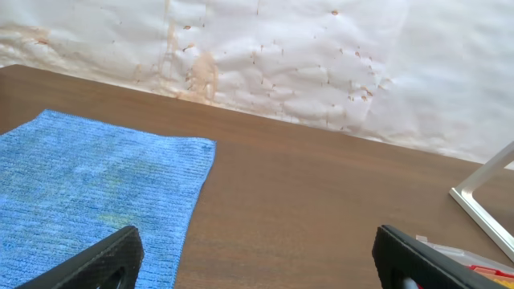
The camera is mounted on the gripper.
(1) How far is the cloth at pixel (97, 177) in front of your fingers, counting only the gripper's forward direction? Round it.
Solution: 20 cm
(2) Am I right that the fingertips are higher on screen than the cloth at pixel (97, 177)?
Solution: No
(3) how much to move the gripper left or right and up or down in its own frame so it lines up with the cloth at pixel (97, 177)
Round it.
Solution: Left by 21 cm, down by 11 cm
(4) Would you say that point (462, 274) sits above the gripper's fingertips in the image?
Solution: No
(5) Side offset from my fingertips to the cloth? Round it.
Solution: Left by 21 cm
